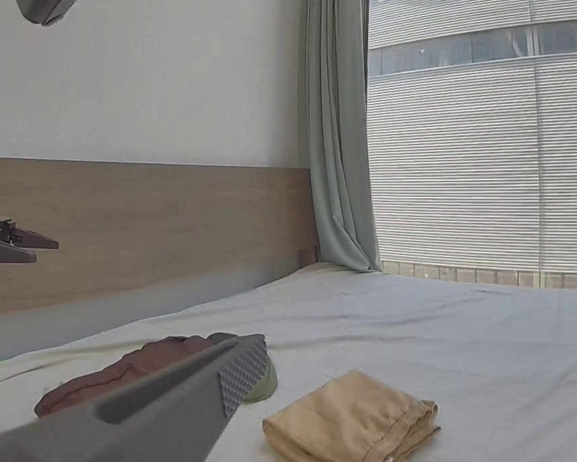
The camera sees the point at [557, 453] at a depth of 40 centimetres.
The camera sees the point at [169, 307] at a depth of 128 centimetres.
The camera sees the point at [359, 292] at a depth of 133 centimetres.
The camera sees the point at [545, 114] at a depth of 111 centimetres.
